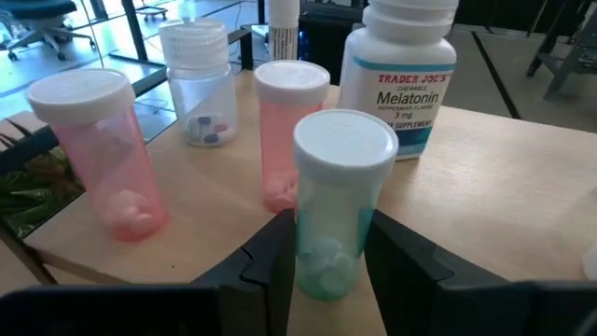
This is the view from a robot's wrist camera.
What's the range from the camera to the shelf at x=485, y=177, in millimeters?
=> 167 mm
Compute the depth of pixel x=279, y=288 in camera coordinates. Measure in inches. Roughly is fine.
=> 3 in
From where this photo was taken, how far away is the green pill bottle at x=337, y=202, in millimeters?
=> 78 mm
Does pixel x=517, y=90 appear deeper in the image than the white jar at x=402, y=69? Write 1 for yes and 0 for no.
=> 1
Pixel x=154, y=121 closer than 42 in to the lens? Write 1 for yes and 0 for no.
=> 0
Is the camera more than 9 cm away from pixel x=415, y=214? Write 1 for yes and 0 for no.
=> 1
